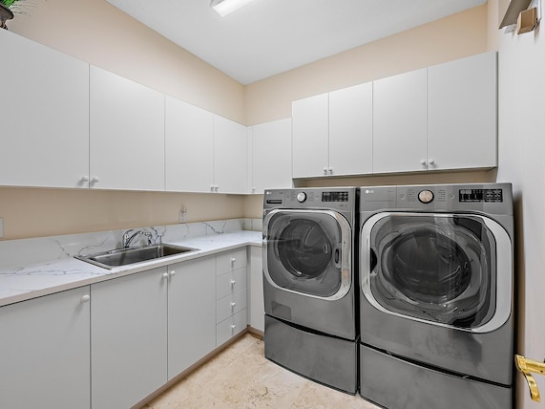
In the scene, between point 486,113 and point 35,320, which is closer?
point 35,320

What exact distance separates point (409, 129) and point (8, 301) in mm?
2524

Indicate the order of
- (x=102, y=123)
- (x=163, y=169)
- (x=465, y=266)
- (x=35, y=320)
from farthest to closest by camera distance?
(x=163, y=169) > (x=102, y=123) > (x=465, y=266) > (x=35, y=320)

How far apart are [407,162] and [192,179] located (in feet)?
5.85

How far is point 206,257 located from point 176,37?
2.01 metres

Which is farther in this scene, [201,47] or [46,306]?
[201,47]

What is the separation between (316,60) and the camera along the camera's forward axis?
9.05 feet

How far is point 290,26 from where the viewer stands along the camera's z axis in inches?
87.0

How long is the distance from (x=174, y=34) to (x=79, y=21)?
28.9 inches

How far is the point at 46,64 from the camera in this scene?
1416 millimetres

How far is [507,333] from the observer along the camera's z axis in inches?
50.7

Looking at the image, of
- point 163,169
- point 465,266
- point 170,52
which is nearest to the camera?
point 465,266

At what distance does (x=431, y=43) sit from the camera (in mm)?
2185

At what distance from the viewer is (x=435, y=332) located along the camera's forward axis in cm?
146

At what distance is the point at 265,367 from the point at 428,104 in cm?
235

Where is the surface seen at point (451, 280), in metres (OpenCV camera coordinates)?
(1.00, 0.42, 1.43)

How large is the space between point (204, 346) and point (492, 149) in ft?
8.15

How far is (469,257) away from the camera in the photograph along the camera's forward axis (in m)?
1.38

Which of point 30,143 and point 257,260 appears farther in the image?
point 257,260

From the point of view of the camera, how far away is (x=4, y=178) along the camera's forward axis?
1284mm

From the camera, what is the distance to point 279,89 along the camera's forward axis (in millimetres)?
3023

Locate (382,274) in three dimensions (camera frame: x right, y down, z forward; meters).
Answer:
(0.69, 0.44, 1.62)

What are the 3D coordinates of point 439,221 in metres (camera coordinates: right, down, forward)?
(0.94, 0.09, 1.45)
